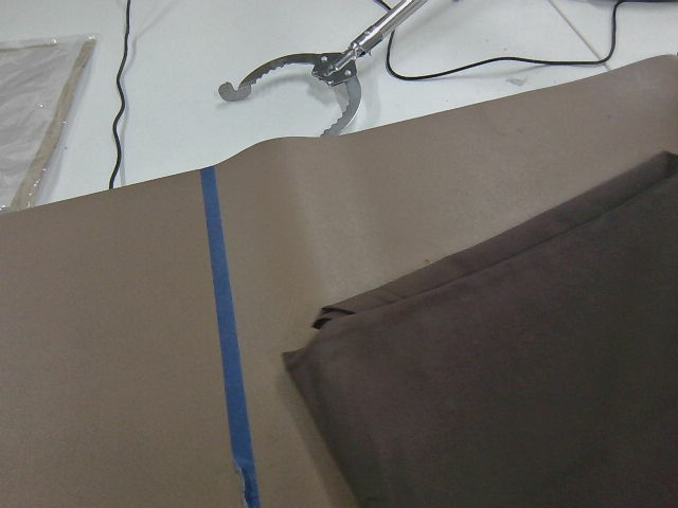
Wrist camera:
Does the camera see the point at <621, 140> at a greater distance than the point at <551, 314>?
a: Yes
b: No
a
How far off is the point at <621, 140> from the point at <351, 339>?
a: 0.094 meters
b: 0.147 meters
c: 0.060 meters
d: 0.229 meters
d
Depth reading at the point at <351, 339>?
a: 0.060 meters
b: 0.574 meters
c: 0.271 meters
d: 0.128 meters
c
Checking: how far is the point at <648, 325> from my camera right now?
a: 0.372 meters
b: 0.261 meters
b
